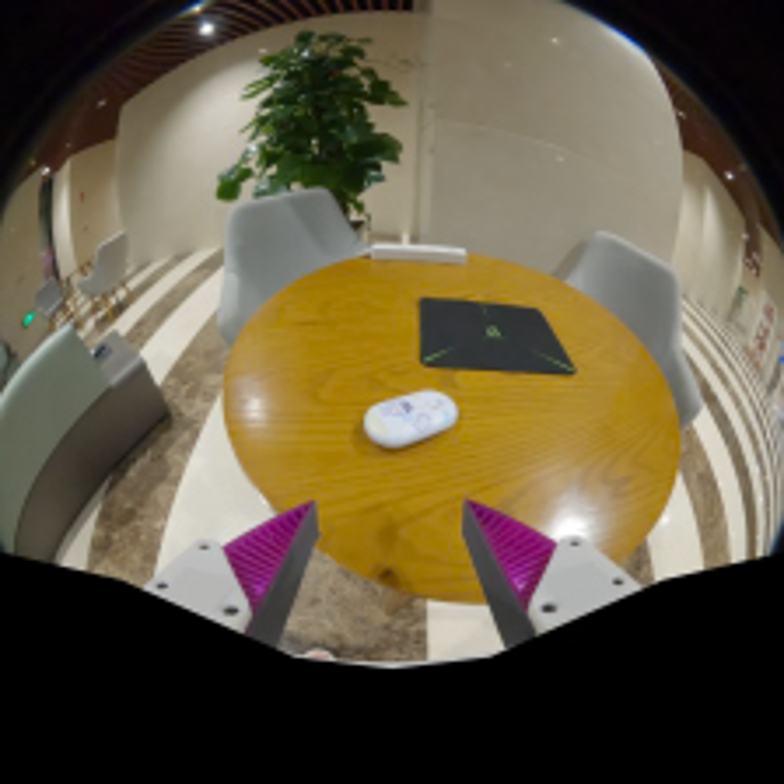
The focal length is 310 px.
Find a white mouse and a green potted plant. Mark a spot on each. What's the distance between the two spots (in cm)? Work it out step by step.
White mouse: pixel (397, 421), depth ~ 31.5 cm
Green potted plant: pixel (295, 141), depth ~ 110.9 cm
Gap in the image plane ~ 140.7 cm
Depth gap = 110.9 - 31.5 = 79.4 cm
Straight-line distance = sqrt(gap in the image plane**2 + depth gap**2) = sqrt(140.7**2 + 79.4**2) = 161.6 cm
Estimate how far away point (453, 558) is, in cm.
23.5
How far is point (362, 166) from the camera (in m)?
1.239
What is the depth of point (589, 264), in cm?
97.8
